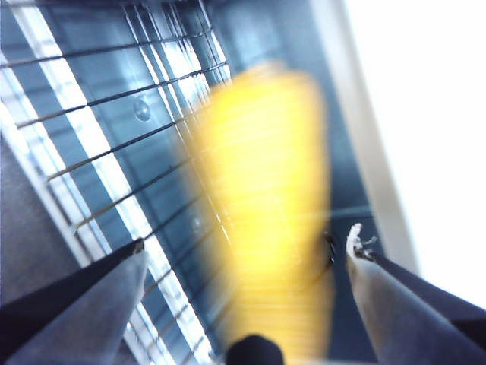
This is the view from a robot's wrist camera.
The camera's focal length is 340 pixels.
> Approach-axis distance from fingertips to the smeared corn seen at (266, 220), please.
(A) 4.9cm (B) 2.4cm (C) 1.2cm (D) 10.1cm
D
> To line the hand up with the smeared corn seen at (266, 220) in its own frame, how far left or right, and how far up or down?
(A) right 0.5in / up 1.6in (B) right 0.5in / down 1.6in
B
